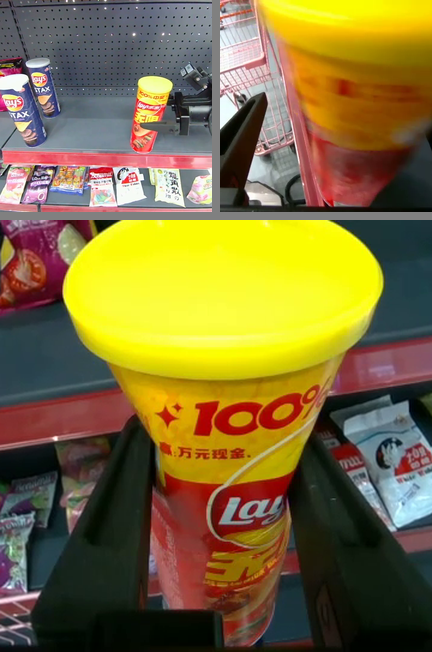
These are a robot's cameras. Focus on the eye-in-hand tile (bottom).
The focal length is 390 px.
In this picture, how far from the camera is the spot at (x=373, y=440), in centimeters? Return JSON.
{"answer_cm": 75.4}
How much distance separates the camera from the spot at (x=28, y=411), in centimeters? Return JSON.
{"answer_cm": 34.0}
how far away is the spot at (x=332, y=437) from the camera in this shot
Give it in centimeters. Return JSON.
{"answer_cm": 80.0}
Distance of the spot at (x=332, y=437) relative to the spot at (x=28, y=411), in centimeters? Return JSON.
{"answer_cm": 61.3}
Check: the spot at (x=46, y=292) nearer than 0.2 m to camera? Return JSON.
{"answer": false}
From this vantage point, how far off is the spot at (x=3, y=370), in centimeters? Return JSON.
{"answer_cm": 37.6}
